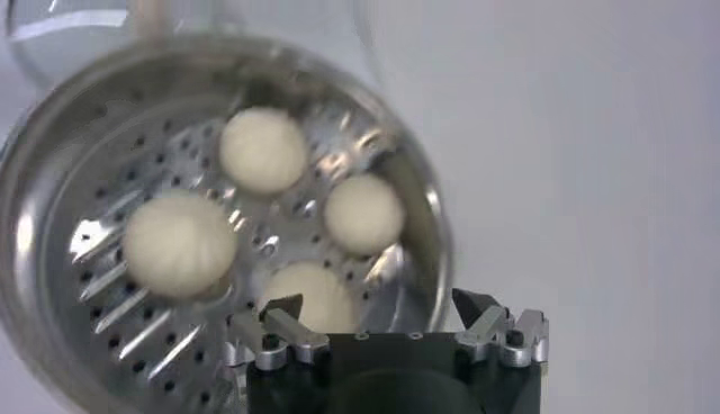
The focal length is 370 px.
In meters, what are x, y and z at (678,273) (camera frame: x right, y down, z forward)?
(0.274, 0.052, 0.318)

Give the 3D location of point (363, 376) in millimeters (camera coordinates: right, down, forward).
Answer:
(0, 61, 139)

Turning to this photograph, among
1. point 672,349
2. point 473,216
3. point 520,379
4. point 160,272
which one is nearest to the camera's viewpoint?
point 520,379

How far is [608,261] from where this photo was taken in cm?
36.5

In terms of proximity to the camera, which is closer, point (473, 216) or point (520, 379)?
point (520, 379)

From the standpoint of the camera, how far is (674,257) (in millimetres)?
320

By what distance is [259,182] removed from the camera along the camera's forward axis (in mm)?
297

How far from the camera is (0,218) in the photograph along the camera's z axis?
0.675 ft

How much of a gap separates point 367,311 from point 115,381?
18.7cm

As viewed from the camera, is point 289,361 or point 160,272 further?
point 160,272

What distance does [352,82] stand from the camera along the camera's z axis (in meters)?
0.34

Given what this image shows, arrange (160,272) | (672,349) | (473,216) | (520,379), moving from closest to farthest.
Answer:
(520,379) < (160,272) < (672,349) < (473,216)

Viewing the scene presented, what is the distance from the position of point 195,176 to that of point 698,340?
1.462 feet

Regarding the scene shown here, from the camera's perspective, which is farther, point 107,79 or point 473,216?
point 473,216

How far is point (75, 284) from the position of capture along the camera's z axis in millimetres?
249

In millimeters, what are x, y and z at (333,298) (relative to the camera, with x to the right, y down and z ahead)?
(-22, 64, 282)

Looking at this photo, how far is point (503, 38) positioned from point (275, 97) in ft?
0.98

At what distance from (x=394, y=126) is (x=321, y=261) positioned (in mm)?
145

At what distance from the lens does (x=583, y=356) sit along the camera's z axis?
0.39 metres

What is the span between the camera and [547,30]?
40.8 cm

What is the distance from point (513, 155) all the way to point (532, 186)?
0.152 ft

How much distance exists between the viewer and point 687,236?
31.3cm

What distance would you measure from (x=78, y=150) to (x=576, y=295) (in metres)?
0.47
